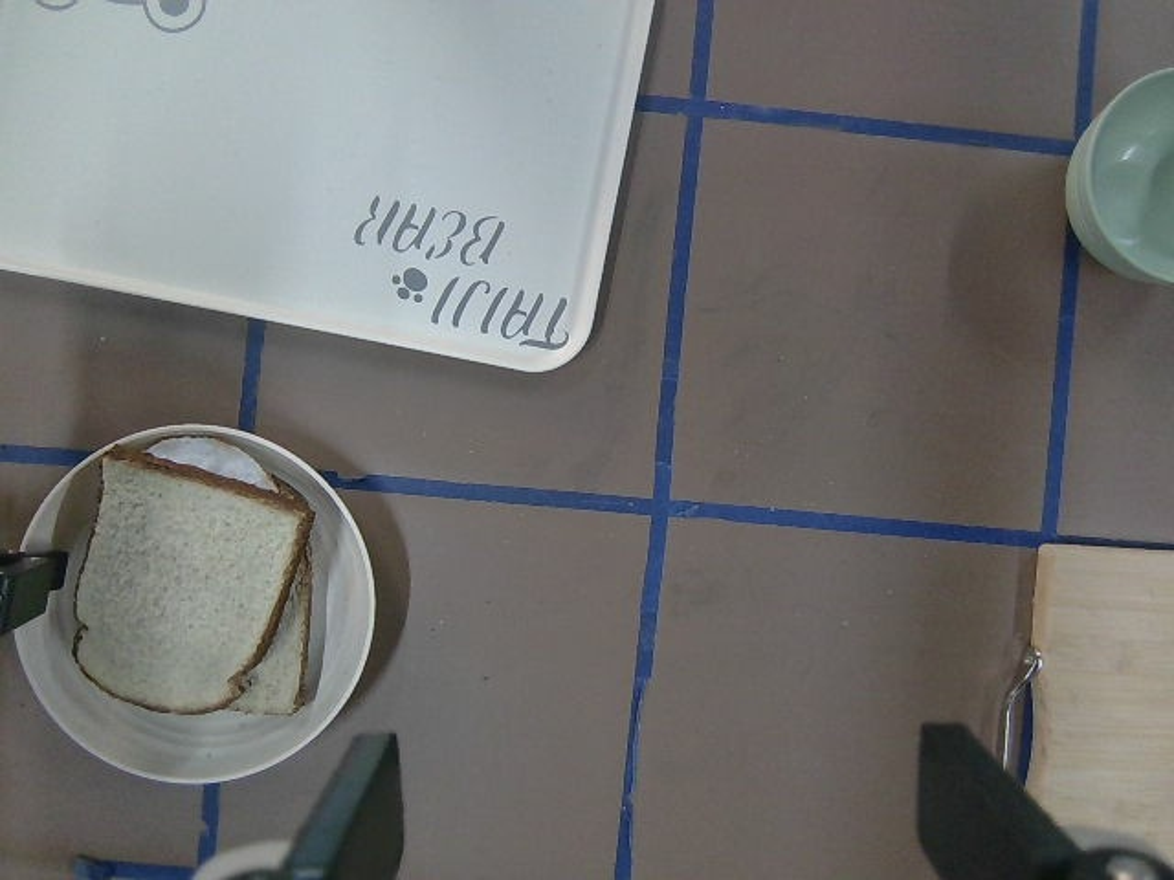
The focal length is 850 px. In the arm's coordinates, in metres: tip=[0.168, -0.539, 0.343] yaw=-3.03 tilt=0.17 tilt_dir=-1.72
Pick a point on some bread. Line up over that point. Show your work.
Bread: at (193, 558)
Where the gripper would land: (588, 571)
Gap right in the image ≈ -0.212 m
Gap up in the image ≈ 0.016 m
Image right, in the arm's axes = (cos(yaw), sin(yaw)) = (cos(-3.03), sin(-3.03)) = (-0.994, -0.111)
Image up, in the arm's axes = (-sin(yaw), cos(yaw)) = (0.111, -0.994)
Move = gap right · image right + gap up · image up = -0.212 · (-0.994, -0.111) + 0.016 · (0.111, -0.994) = (0.213, 0.008) m
Goal = tip + move = (0.168, -0.539) + (0.213, 0.008) = (0.381, -0.531) m
Length of the move = √(0.213² + 0.008²) = 0.213 m
Lined up before the move (within 0.02 m)? 0.213 ≥ 0.02, so no
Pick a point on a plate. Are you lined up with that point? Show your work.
Plate: at (217, 747)
Where the gripper would land: (588, 571)
Gap right in the image ≈ -0.215 m
Gap up in the image ≈ -0.096 m
Image right, in the arm's axes = (cos(yaw), sin(yaw)) = (cos(-3.03), sin(-3.03)) = (-0.994, -0.111)
Image up, in the arm's axes = (-sin(yaw), cos(yaw)) = (0.111, -0.994)
Move = gap right · image right + gap up · image up = -0.215 · (-0.994, -0.111) + (-0.096) · (0.111, -0.994) = (0.203, 0.119) m
Goal = tip + move = (0.168, -0.539) + (0.203, 0.119) = (0.371, -0.420) m
Length of the move = √(0.203² + 0.119²) = 0.235 m
Lined up (within 0.02 m)? 0.235 ≥ 0.02, so no
